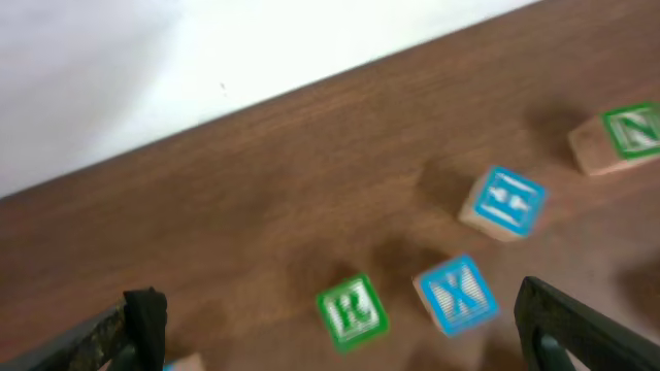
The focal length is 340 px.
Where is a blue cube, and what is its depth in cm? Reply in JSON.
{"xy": [503, 202], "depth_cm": 18.0}
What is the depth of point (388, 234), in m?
0.22
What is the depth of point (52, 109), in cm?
19.0
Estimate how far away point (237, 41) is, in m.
0.19
